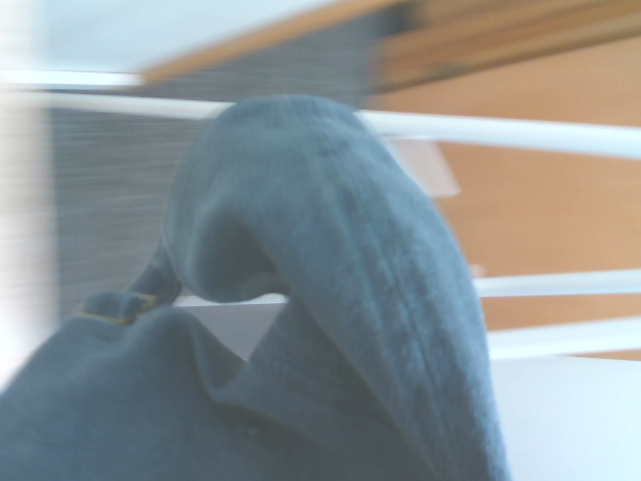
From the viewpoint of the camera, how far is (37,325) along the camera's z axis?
16.66 inches

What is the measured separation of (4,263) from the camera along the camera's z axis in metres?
0.40

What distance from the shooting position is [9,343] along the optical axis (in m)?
0.41

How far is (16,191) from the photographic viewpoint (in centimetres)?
40.6
